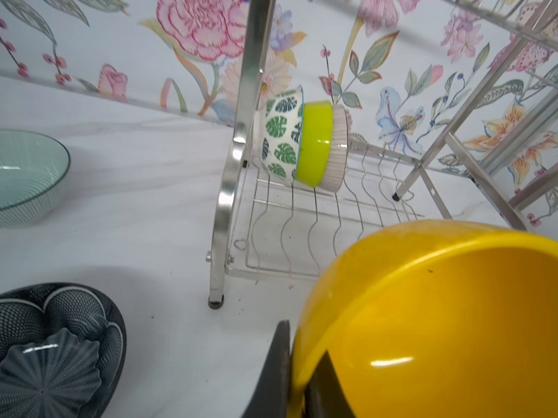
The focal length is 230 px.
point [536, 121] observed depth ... 51 cm
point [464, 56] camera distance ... 45 cm
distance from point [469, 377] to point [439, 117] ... 61 cm
